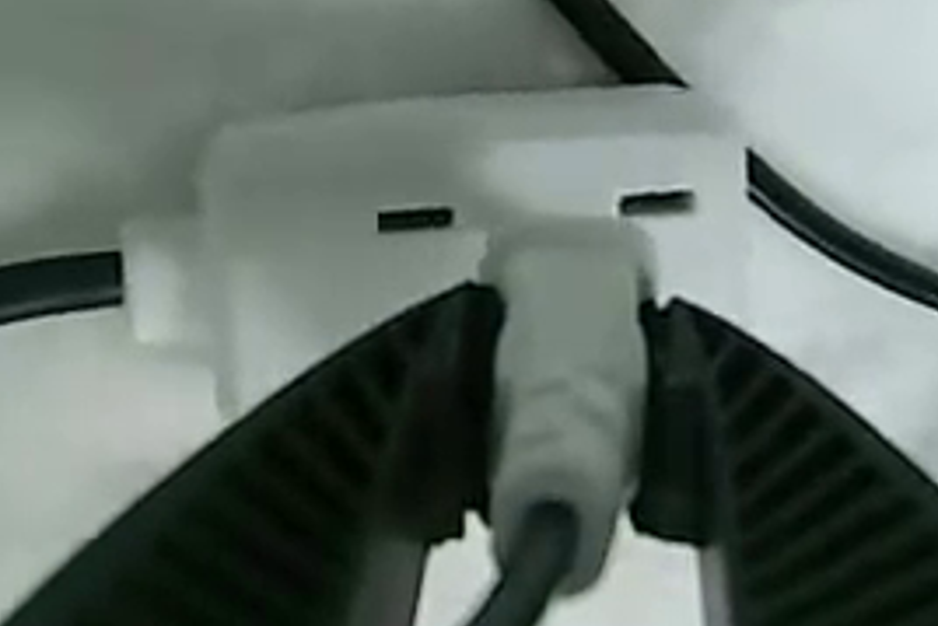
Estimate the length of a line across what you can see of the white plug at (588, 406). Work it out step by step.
True size ≈ 1.2 cm
Opposite edges: (495, 409), (645, 405)
Size in pixels = √((645 − 495)² + (409 − 405)²) = 150 px
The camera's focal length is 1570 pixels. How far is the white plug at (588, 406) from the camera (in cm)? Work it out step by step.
Distance from the camera = focal length × true size / size in pixels = 1570 × 1.2 / 150 = 12.6 cm
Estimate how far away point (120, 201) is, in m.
0.150
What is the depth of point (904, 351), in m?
0.181
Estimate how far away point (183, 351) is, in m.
0.153
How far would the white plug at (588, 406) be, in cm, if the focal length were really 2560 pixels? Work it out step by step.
Distance from the camera = focal length × true size / size in pixels = 2560 × 1.2 / 150 = 20.5 cm
